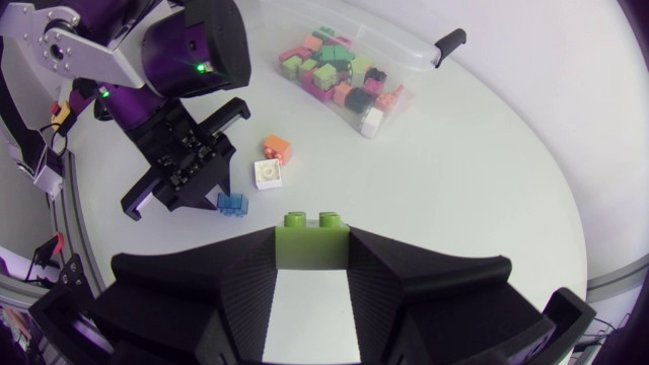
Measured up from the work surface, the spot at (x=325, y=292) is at 0mm.
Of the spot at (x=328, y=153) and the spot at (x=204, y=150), the spot at (x=328, y=153) is lower.
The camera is 280mm above the work surface.
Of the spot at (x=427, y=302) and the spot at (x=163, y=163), the spot at (x=163, y=163) is lower.
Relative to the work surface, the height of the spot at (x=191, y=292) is 235mm.
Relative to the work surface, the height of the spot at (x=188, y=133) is 154mm.
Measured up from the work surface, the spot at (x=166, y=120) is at 167mm.
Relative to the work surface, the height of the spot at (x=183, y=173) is 154mm.
